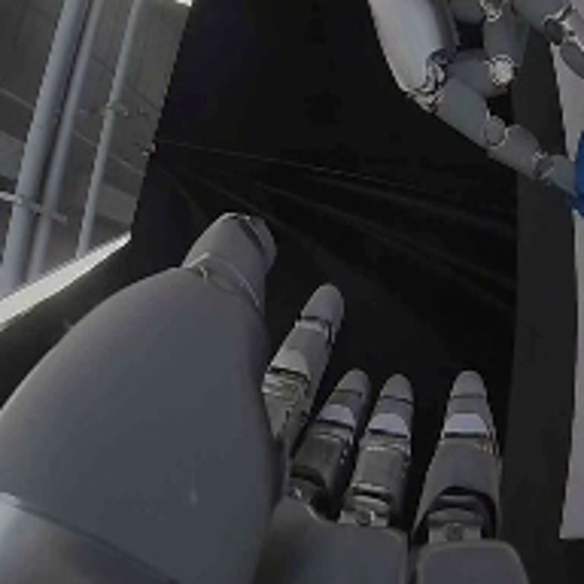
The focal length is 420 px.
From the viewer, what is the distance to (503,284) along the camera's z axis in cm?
91.7

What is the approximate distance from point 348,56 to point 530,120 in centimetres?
103.1

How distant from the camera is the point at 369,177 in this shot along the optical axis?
3.708 ft

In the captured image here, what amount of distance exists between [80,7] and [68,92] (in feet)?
1.30

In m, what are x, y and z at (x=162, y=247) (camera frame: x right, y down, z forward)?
(-0.396, -0.107, 1.242)

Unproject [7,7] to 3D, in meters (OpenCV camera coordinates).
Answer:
(-1.479, -1.234, 1.663)

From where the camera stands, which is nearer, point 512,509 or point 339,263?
point 512,509

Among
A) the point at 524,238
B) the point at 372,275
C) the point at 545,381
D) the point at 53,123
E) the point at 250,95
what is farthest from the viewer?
the point at 53,123

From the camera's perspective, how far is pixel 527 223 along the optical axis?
37.5 centimetres

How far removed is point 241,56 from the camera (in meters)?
1.44

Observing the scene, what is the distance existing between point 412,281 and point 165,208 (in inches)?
30.17

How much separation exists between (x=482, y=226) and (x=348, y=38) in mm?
687

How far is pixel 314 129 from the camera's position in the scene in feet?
4.04

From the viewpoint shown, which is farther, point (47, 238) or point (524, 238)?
point (47, 238)

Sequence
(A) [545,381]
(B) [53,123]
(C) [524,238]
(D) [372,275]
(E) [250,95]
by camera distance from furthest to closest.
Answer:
(B) [53,123], (E) [250,95], (D) [372,275], (C) [524,238], (A) [545,381]

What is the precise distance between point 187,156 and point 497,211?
0.95 meters

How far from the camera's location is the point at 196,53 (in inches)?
59.90

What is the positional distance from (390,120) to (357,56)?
0.816 ft

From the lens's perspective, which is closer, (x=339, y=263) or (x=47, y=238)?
(x=339, y=263)

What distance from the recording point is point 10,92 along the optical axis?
179.3 centimetres

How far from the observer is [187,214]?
3.977 feet

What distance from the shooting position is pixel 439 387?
0.83m

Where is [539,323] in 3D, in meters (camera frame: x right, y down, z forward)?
(0.204, 0.024, 0.319)
